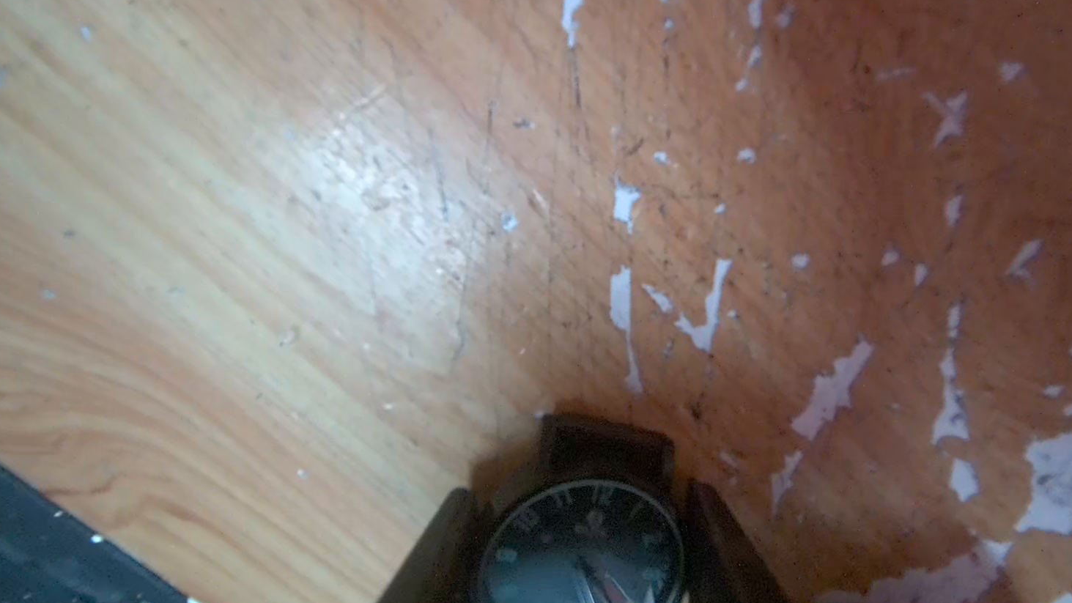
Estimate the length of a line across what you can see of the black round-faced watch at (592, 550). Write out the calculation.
Actual size: about 3.4 cm
Edge pixels: (485, 545), (685, 555)
Apparent size = sqrt((685 - 485)^2 + (555 - 545)^2) = 200 px
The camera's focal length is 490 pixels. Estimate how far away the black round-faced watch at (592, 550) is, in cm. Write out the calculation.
Depth = focal length * actual size / apparent size = 490 * 3.4 / 200 = 8.3 cm
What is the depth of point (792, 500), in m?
0.099
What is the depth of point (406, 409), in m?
0.097
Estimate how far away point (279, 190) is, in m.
0.087
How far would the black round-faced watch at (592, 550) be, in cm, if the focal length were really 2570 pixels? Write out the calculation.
Depth = focal length * actual size / apparent size = 2570 * 3.4 / 200 = 43.7 cm
